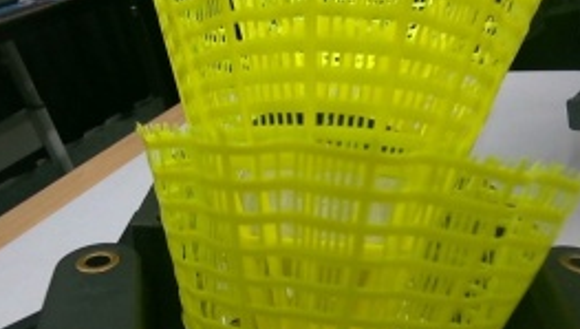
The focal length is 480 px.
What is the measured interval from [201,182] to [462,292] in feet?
0.123

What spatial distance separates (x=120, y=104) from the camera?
229.5 cm

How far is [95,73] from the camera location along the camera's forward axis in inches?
84.44

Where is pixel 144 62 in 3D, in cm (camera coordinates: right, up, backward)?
(-70.1, 48.4, -233.1)

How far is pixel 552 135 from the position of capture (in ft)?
1.267

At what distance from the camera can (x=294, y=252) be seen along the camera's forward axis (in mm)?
62

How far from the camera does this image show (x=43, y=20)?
119.6 cm

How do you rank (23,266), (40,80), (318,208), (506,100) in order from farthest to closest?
(40,80) > (506,100) > (23,266) > (318,208)

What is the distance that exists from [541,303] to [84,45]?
2259 mm

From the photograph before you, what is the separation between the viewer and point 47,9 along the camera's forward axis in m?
1.203

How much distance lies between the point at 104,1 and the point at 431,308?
1480 mm

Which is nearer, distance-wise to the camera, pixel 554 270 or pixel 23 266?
pixel 554 270

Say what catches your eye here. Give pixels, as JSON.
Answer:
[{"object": "mesh", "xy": [351, 301]}]

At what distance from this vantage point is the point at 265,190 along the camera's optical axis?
0.059 m

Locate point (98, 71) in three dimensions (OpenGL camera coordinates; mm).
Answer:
(-857, 411, -2151)

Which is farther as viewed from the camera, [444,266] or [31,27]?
[31,27]

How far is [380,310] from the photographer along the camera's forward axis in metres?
0.064
